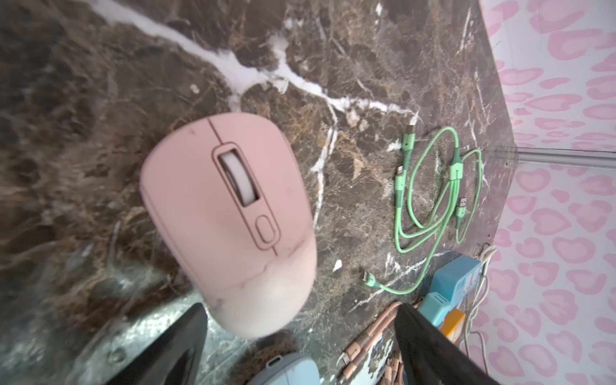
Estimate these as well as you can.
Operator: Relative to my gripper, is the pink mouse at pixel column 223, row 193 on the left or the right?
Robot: left
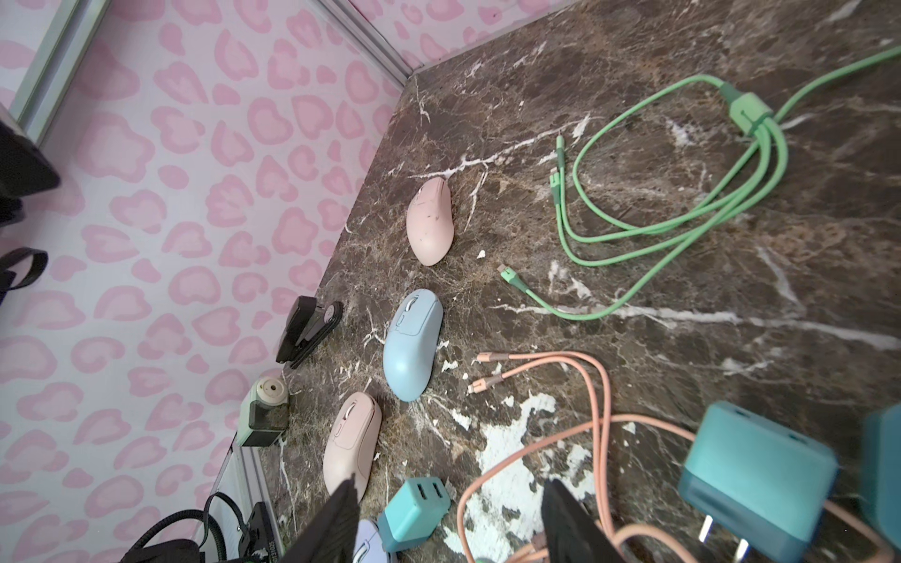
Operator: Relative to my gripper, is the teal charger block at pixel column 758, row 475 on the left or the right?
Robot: right
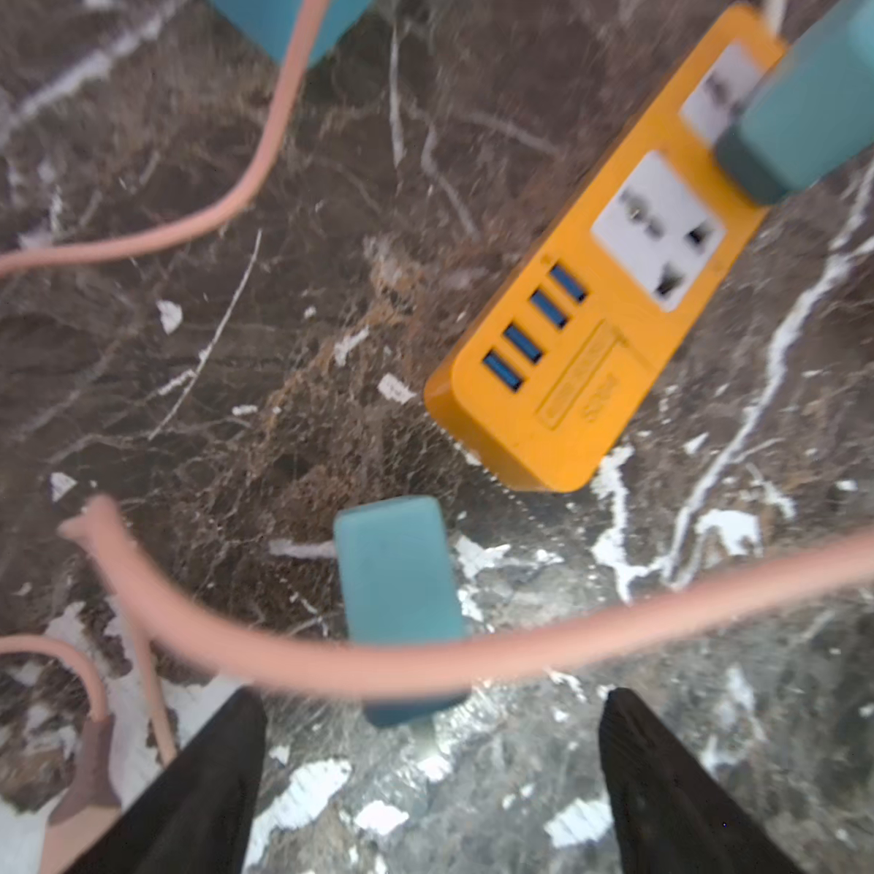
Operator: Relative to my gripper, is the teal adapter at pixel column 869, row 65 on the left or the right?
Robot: right
